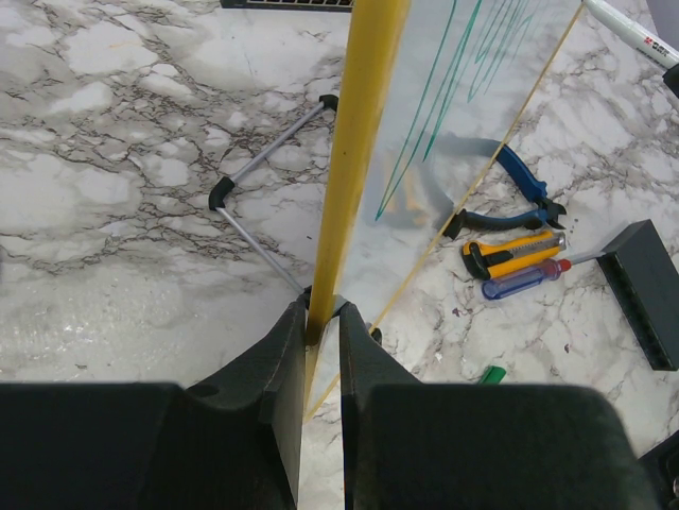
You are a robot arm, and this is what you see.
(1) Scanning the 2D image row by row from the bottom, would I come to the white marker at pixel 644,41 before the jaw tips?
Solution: no
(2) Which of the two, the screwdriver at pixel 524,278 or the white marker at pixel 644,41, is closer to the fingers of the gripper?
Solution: the white marker
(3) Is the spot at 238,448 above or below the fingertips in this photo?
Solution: below
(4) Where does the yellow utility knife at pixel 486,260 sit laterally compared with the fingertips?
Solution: 14.1 centimetres right
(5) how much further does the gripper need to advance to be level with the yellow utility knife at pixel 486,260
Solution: 16.7 centimetres
